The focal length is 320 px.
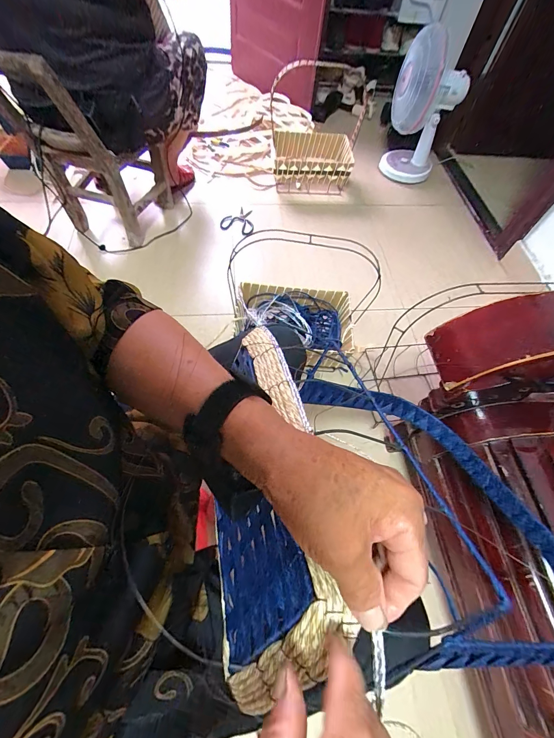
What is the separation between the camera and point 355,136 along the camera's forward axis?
4.426ft

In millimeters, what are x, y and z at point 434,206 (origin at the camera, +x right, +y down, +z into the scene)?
(751, -772, 1544)

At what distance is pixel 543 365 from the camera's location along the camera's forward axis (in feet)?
1.625

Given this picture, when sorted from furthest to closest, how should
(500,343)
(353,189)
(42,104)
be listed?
(353,189)
(42,104)
(500,343)

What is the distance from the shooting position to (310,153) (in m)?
1.547

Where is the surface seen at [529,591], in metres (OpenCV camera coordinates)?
(0.401, 0.354, 0.515)

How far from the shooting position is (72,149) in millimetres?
947

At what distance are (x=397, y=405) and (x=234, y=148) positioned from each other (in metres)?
1.527

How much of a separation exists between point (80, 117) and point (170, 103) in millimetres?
317

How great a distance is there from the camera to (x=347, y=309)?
1.024 meters

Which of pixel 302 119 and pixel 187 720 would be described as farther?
pixel 302 119

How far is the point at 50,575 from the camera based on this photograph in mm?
155

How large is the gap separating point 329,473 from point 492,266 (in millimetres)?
1688

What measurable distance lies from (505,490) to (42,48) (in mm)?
1308

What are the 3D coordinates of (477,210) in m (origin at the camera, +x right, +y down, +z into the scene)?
(0.924, -0.728, 1.493)

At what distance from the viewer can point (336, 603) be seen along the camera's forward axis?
0.193 meters

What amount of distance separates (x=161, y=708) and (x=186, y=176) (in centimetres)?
164.2

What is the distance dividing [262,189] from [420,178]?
0.784 metres

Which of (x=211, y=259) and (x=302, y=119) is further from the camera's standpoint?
(x=302, y=119)

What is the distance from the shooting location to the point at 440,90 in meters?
1.330

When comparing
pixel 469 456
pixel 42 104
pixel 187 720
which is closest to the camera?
pixel 187 720

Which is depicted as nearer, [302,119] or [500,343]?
[500,343]

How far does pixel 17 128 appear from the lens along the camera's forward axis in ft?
3.049
